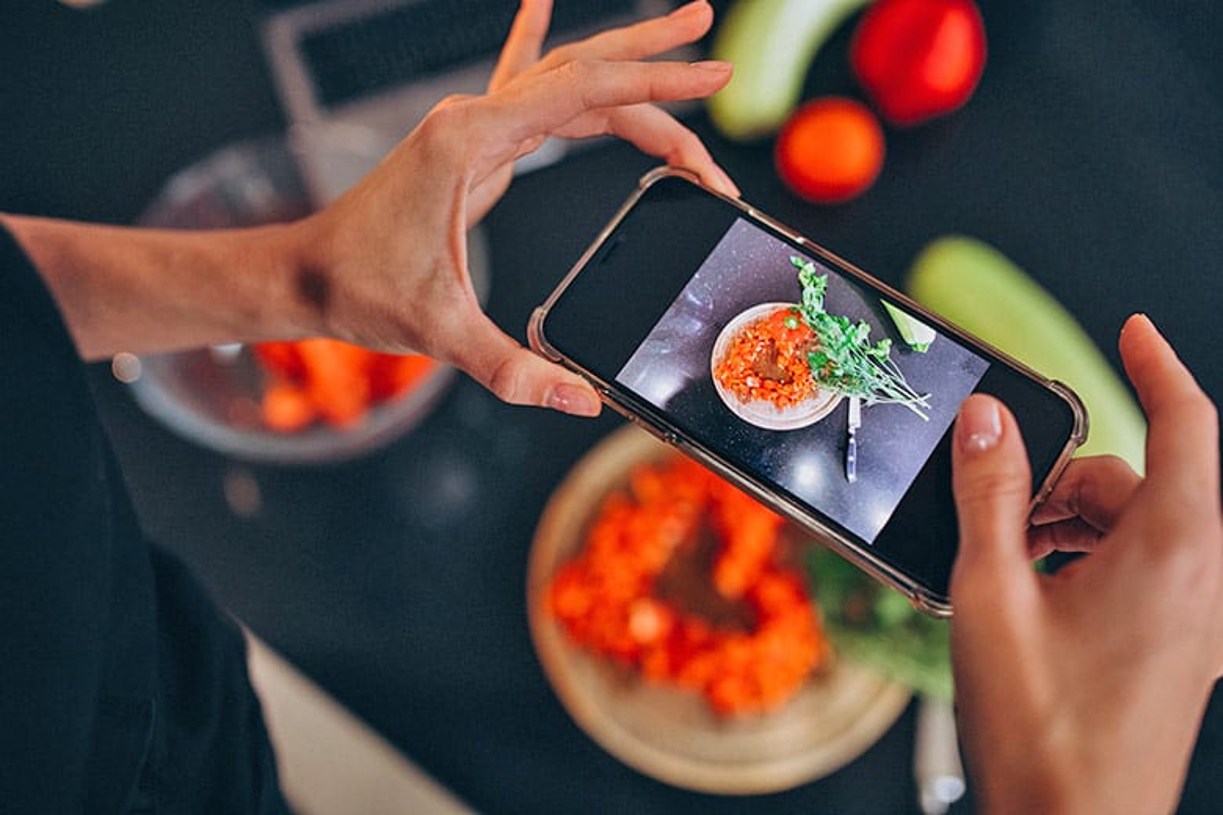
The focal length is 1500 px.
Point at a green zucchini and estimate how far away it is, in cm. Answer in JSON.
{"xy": [1030, 334], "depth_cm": 92.0}
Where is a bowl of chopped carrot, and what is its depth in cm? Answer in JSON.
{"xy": [693, 629], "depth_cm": 89.7}
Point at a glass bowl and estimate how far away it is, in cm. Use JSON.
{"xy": [235, 372], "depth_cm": 97.5}
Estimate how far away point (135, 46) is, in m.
1.029
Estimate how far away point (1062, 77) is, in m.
0.997
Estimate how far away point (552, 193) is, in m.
0.990
